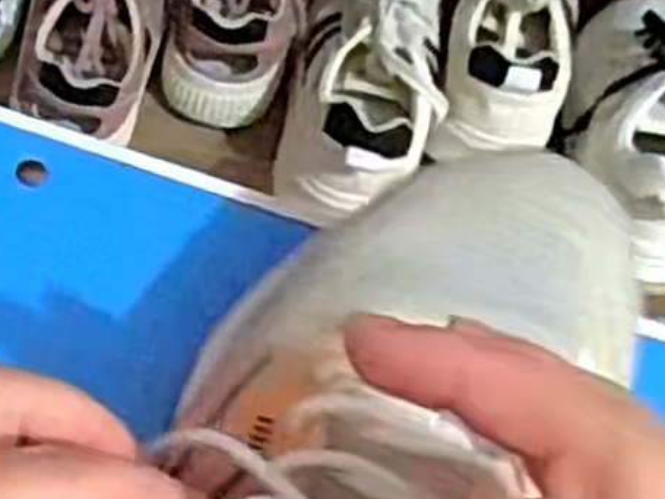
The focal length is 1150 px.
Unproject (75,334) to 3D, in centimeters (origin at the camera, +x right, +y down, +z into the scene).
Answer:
(-8.1, 2.7, 36.0)

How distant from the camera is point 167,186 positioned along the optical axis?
14.90 inches

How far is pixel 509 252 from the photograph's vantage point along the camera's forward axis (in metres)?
0.324

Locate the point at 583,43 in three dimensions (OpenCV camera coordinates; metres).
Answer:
(0.176, -0.151, 0.898)

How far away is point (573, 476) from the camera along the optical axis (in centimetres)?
20.3

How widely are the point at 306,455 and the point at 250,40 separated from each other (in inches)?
21.69

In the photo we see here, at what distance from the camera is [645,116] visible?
824mm

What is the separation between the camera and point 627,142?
800mm

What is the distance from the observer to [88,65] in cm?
76.1

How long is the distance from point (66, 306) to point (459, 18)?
0.528 metres

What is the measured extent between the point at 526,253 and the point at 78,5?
1.690ft

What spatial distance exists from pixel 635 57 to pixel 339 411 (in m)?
0.620

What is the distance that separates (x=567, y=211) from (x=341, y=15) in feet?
1.648

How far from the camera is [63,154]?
0.380 metres

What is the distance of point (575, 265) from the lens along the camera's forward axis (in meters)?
0.323

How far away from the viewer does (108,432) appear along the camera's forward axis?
24.8 cm

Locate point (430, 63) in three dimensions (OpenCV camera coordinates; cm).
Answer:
(6.3, -12.7, 81.4)
